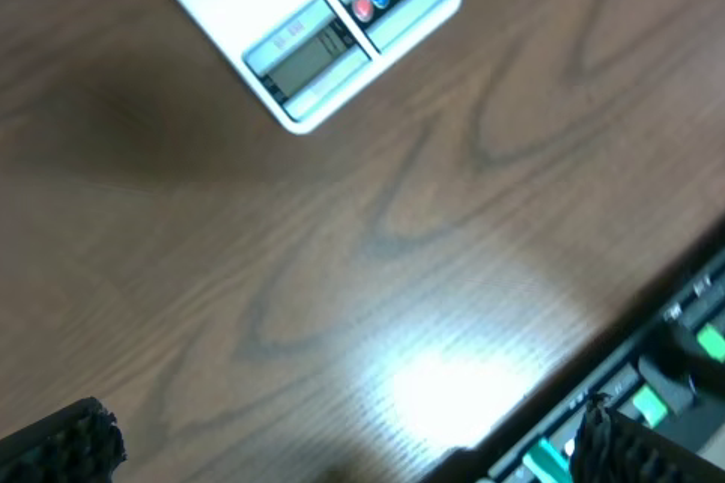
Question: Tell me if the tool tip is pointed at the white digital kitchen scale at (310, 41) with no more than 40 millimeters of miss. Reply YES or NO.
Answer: NO

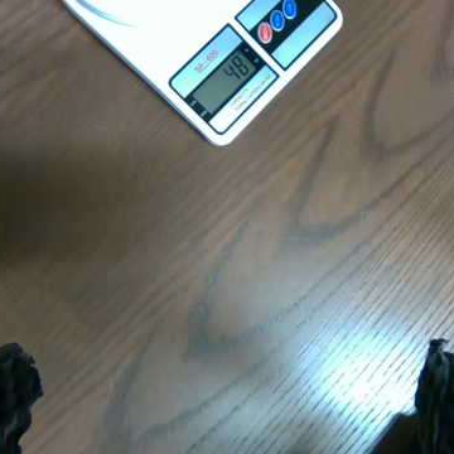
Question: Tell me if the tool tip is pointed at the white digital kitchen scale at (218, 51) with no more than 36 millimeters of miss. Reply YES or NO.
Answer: NO

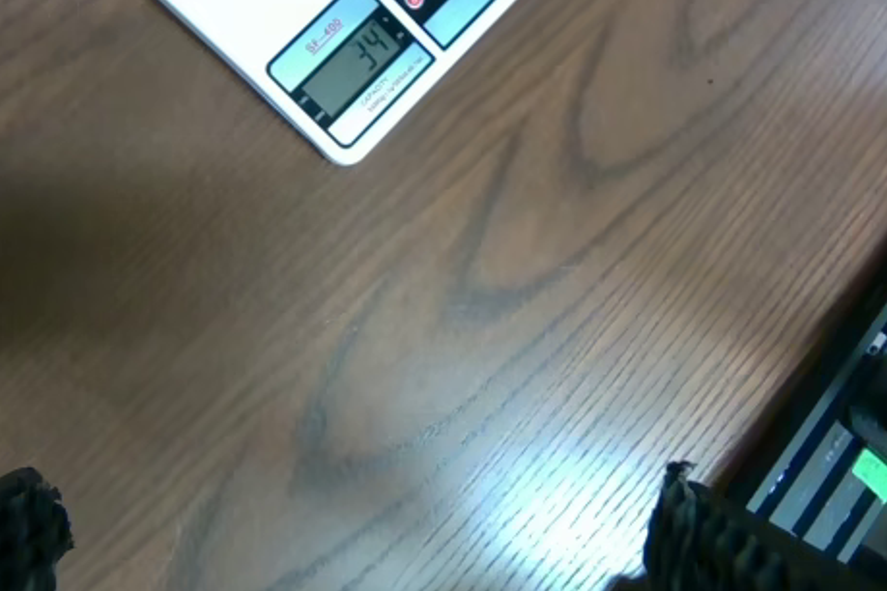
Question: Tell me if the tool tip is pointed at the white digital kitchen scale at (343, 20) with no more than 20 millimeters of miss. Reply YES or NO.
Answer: NO

